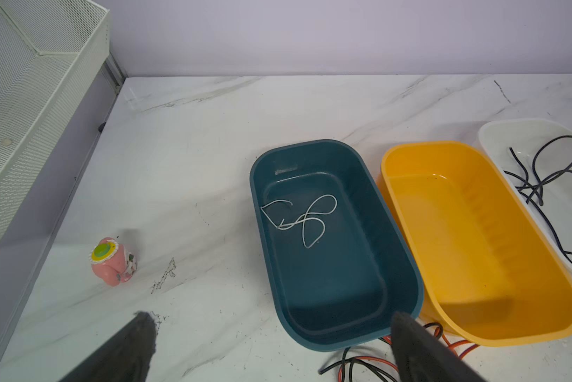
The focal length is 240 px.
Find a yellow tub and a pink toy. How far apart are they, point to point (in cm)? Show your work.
Yellow tub: pixel (502, 296), depth ≈ 30.8 cm
Pink toy: pixel (114, 263), depth ≈ 28.4 cm
Gap in the image plane ≈ 49.2 cm
Depth gap = 30.8 - 28.4 = 2.4 cm
Total distance = √(gap in the image plane² + depth gap²) = √(49.2² + 2.4²) = 49.3 cm
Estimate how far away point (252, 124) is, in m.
0.46
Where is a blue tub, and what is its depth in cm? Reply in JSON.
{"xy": [340, 284], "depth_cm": 31.3}
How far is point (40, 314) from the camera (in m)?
0.30
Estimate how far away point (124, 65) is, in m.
0.55
